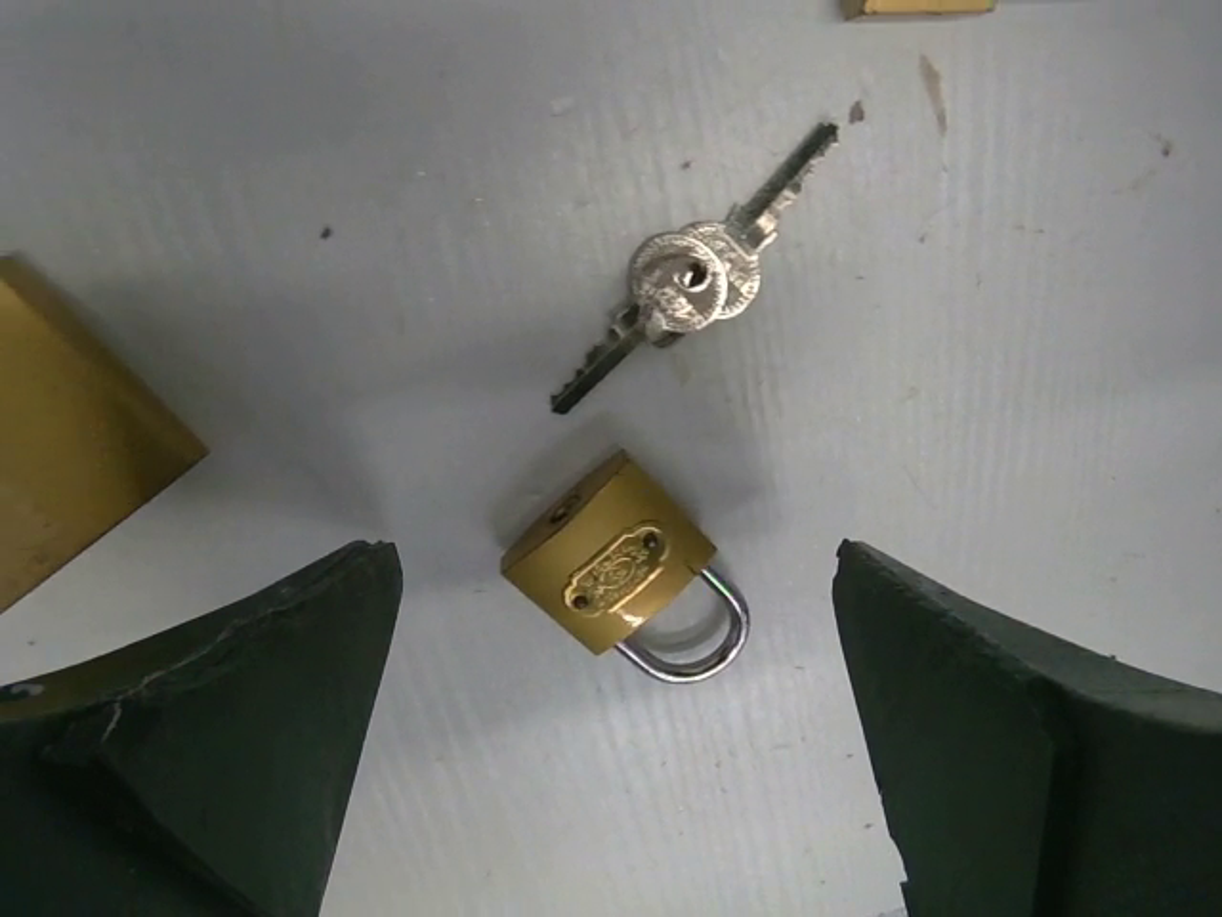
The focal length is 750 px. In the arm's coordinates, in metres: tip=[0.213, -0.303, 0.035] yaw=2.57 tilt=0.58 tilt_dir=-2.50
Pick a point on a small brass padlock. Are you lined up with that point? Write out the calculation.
Small brass padlock: at (613, 553)
Going straight down, the gripper lands at: (605, 542)
Offset right in the image ≈ 0.002 m
Offset up in the image ≈ -0.003 m
Image right, in the arm's axes = (cos(yaw), sin(yaw)) = (cos(2.57), sin(2.57)) = (-0.841, 0.541)
Image up, in the arm's axes = (-sin(yaw), cos(yaw)) = (-0.541, -0.841)
Move = offset right × image right + offset up × image up = 0.002 × (-0.841, 0.541) + (-0.003) × (-0.541, -0.841) = (0.000, 0.004) m
New position = tip + move = (0.213, -0.303) + (0.000, 0.004) = (0.213, -0.299) m
Distance to move = √(0.000² + 0.004²) = 0.004 m
Lined up (within 0.02 m)? 0.004 < 0.02, so yes
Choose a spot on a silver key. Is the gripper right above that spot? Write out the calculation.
Silver key: at (694, 277)
Going straight down, the gripper lands at: (605, 542)
Offset right in the image ≈ 0.019 m
Offset up in the image ≈ 0.052 m
Image right, in the arm's axes = (cos(yaw), sin(yaw)) = (cos(2.57), sin(2.57)) = (-0.841, 0.541)
Image up, in the arm's axes = (-sin(yaw), cos(yaw)) = (-0.541, -0.841)
Move = offset right × image right + offset up × image up = 0.019 × (-0.841, 0.541) + 0.052 × (-0.541, -0.841) = (-0.044, -0.033) m
New position = tip + move = (0.213, -0.303) + (-0.044, -0.033) = (0.169, -0.336) m
Distance to move = √((-0.044)² + (-0.033)²) = 0.055 m
Lined up (within 0.02 m)? 0.055 ≥ 0.02, so no
